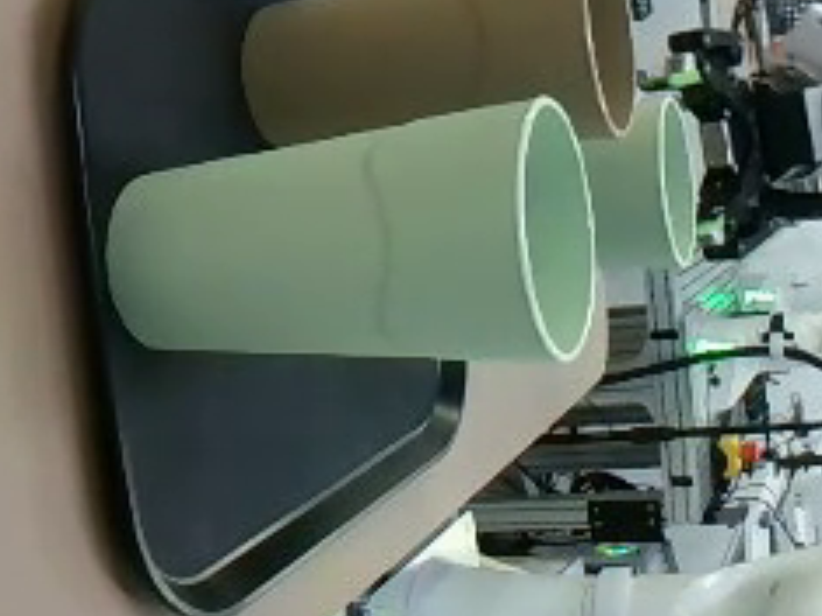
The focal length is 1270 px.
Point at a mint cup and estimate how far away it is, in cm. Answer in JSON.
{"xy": [431, 236], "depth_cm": 38.5}
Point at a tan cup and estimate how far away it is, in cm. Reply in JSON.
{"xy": [508, 26], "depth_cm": 48.7}
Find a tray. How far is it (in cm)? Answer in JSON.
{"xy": [239, 456], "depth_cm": 50.8}
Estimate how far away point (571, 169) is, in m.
0.446
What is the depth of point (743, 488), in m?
2.687
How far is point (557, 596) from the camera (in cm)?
98.0
